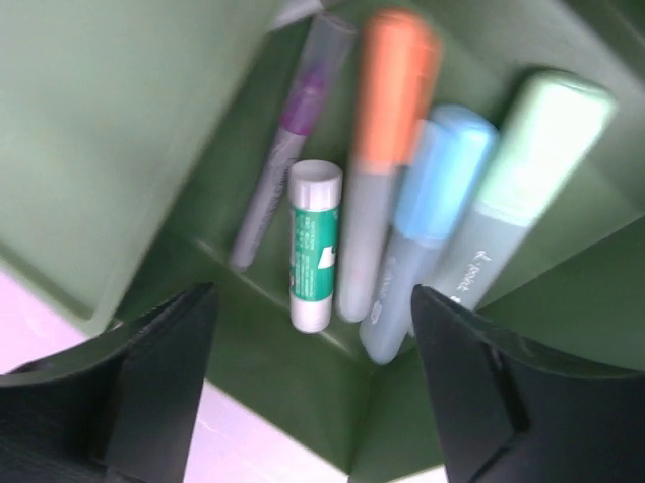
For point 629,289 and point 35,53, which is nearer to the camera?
point 35,53

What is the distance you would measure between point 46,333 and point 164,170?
22.1cm

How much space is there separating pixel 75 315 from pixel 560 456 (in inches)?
5.99

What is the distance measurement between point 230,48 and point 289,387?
15.0 centimetres

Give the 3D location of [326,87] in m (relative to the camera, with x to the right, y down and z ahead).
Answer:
(0.001, -0.053, 0.138)

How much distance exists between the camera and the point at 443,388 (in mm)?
111

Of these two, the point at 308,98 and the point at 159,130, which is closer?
the point at 159,130

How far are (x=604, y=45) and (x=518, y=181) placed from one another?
42mm

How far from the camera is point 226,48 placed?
0.245 feet

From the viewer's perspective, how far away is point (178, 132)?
0.089 metres

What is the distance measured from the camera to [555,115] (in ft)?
0.382

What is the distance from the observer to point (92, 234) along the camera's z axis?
0.122 meters

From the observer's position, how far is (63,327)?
10.19 inches

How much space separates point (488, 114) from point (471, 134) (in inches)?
0.58

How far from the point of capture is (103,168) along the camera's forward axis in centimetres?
10.5

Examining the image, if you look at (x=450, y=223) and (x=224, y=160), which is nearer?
(x=450, y=223)

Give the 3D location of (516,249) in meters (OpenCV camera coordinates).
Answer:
(0.074, 0.003, 0.152)

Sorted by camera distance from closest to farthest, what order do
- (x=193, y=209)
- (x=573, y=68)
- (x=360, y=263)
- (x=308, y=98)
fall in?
(x=573, y=68) < (x=308, y=98) < (x=360, y=263) < (x=193, y=209)

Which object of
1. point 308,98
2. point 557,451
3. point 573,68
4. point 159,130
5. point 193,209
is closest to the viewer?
point 557,451

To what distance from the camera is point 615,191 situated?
13.1cm

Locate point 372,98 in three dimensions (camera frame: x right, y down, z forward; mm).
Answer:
(16, -45, 127)

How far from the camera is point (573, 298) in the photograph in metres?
0.136

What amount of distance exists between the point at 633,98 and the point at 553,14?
0.035m
